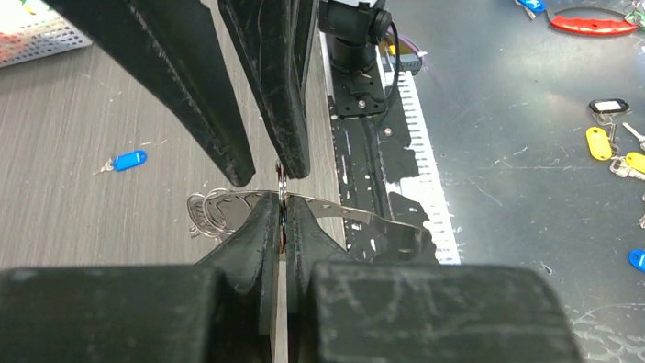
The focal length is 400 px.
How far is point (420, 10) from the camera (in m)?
0.647
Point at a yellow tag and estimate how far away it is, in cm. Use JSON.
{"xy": [599, 142], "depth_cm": 50.8}
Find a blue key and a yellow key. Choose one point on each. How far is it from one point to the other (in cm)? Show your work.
Blue key: pixel (131, 160), depth ≈ 55.7 cm
Yellow key: pixel (642, 163), depth ≈ 49.0 cm
Offset across the image ≈ 66.3 cm
Depth offset = 55.7 - 49.0 = 6.7 cm
Total distance = sqrt(offset across the image^2 + depth offset^2) = sqrt(66.3^2 + 6.7^2) = 66.6 cm
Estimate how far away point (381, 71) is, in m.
0.593
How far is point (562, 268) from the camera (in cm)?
44.4
